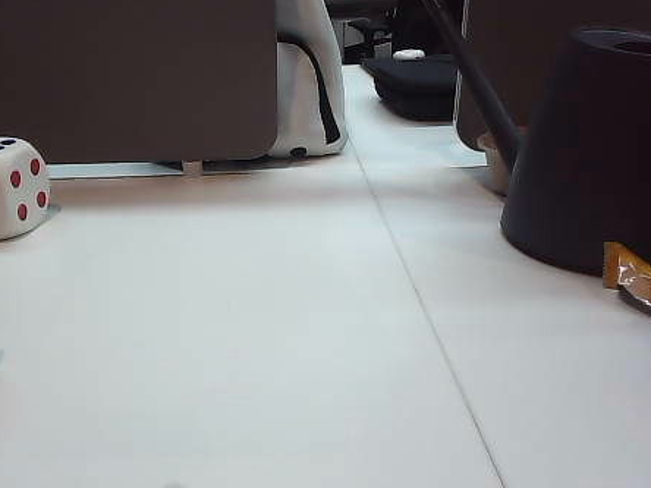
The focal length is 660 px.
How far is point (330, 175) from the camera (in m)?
0.769
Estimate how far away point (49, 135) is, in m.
0.761
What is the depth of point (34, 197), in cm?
64.5
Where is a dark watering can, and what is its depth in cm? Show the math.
Pixel: (609, 147)
Endpoints: (501, 221), (580, 29)
Size in the image = sqrt((580 - 501)^2 + (221 - 29)^2) = 208 px
Actual size: about 16.7 cm
Depth = focal length * actual size / size in the image = 660 * 16.7 / 208 = 53.0 cm
